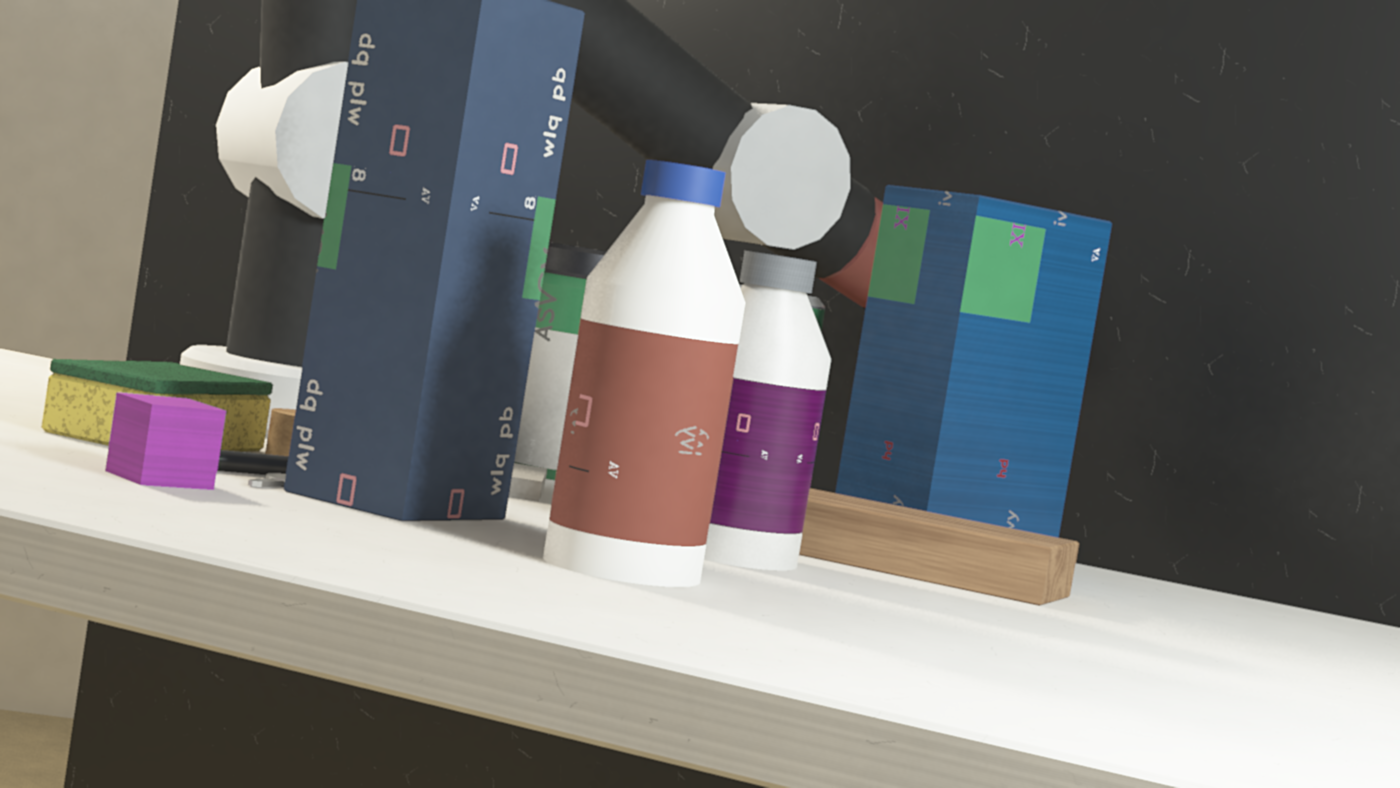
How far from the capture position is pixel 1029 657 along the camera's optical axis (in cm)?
83.5

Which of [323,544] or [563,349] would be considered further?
[563,349]

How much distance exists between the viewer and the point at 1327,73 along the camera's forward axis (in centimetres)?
146.1

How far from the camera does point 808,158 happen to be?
1.299m

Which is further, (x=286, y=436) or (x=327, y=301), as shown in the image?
(x=286, y=436)

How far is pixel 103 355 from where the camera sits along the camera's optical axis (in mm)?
3407

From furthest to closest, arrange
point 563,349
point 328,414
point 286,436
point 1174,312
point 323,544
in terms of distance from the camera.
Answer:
point 1174,312, point 563,349, point 286,436, point 328,414, point 323,544

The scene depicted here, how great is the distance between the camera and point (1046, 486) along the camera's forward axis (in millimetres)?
1109

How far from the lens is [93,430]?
1019 millimetres

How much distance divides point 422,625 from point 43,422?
35.9cm

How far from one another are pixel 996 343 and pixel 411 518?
296 mm

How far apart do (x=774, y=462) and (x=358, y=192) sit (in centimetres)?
19.9

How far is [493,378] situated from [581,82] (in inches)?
13.08

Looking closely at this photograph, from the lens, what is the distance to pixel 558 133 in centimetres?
96.9

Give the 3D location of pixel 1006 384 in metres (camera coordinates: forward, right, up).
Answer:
(1.082, 0.141, 0.004)

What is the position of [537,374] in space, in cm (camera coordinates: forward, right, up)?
(116.5, -8.0, 1.0)

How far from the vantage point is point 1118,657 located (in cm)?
87.0

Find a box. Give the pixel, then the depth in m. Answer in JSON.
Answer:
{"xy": [433, 256], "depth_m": 0.922}
